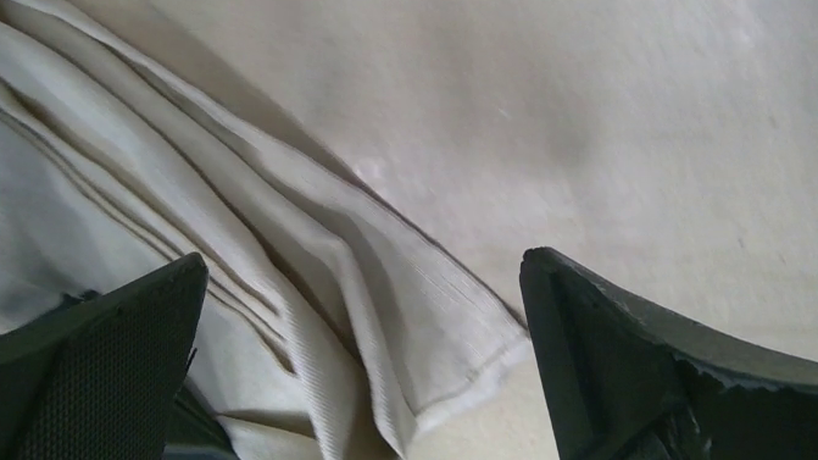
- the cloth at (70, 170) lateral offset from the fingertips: Left by 13 cm.
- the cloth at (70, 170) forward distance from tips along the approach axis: 6 cm.
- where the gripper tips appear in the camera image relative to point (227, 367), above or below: Above.
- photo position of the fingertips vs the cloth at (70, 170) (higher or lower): Lower.
